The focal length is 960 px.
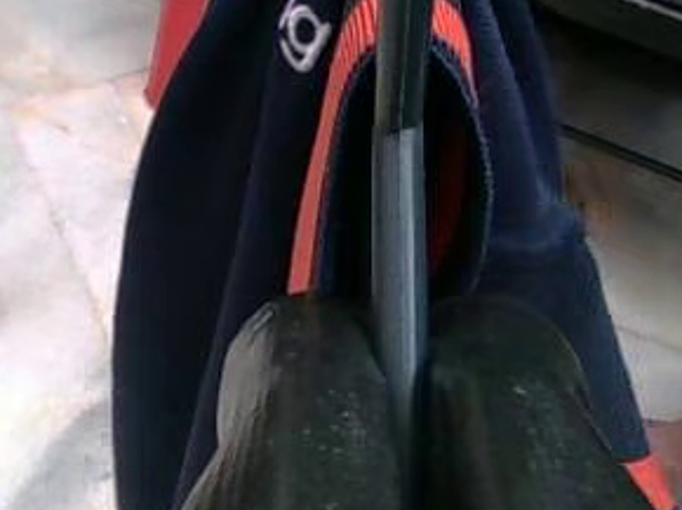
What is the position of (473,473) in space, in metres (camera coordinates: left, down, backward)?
(-0.009, 0.015, -0.065)

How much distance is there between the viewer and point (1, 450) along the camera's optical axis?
92.9 centimetres

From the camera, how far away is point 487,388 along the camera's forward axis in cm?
7.2

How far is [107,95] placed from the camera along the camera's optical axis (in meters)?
1.227

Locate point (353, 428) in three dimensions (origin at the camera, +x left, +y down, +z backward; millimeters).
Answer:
(-1, 12, -67)

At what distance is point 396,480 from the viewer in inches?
2.55

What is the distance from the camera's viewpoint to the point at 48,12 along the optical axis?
1.303 metres

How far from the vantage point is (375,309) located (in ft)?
0.269

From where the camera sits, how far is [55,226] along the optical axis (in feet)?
3.582

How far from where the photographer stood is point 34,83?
3.995 feet

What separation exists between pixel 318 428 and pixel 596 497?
0.019 m

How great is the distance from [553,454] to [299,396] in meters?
0.019

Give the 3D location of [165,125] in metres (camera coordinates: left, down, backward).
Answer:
(0.036, -0.026, -0.195)

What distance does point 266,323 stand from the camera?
0.084 metres

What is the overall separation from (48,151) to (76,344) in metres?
0.273
